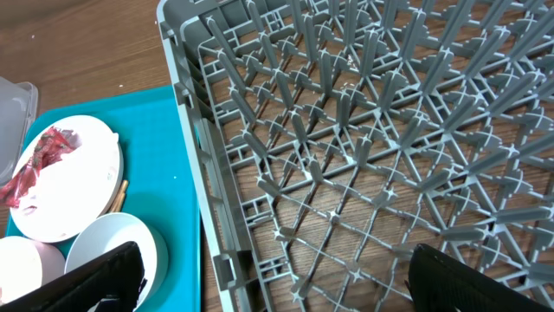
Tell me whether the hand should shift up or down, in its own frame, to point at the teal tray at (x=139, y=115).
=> down
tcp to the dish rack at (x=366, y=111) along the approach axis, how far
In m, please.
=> 0.276
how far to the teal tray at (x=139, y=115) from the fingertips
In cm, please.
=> 40.6
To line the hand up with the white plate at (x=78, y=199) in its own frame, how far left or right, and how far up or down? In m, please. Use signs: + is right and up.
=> (-0.286, -0.155)
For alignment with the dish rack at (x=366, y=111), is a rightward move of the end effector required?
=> yes
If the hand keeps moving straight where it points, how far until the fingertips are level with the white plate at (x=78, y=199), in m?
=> 0.266
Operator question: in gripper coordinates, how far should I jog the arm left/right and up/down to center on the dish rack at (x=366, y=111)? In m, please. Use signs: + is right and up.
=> (0.115, -0.026)
